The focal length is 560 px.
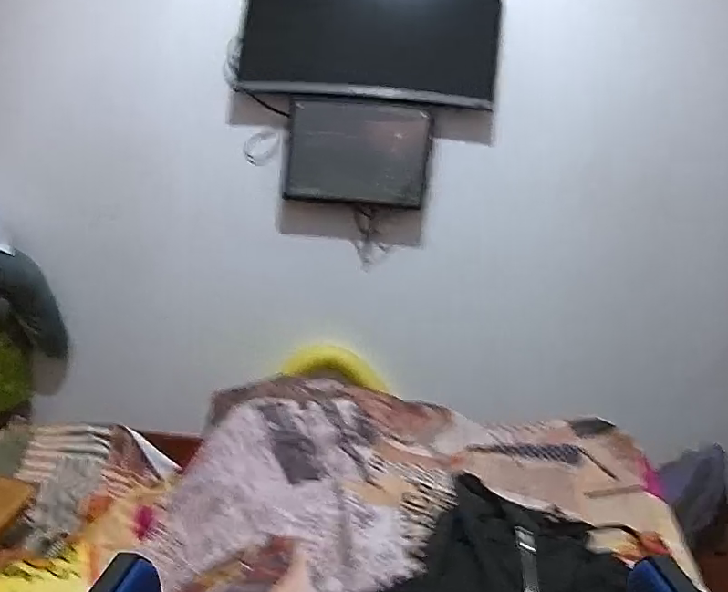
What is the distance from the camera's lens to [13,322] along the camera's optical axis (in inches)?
58.19

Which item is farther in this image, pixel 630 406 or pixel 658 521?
pixel 630 406

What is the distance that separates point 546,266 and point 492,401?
1.440ft

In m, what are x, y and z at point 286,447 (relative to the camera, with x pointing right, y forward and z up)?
(-0.110, 0.761, -0.210)

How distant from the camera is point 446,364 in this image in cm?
163.4

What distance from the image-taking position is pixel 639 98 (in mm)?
1512

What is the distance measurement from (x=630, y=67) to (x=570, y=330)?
0.86 m

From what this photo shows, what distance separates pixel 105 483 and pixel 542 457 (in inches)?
31.35

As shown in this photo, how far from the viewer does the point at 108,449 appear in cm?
101.0

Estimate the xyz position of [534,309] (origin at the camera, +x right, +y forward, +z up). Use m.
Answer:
(0.499, 1.604, -0.031)

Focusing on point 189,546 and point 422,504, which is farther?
point 422,504

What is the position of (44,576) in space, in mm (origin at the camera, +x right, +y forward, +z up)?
(-339, 457, -271)

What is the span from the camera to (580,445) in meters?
0.89

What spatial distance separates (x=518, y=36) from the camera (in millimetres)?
1503

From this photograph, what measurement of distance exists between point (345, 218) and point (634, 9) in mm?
1150

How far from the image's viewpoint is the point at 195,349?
5.378 feet

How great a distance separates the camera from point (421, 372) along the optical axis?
1.64m

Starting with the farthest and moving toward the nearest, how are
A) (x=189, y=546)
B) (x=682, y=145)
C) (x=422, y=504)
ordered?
1. (x=682, y=145)
2. (x=422, y=504)
3. (x=189, y=546)

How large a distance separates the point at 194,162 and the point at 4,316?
71.7cm

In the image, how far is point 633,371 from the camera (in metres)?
1.62

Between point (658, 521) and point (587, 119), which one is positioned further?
point (587, 119)

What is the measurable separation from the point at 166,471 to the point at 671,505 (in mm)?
1368

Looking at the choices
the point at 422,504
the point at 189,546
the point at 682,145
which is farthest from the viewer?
the point at 682,145
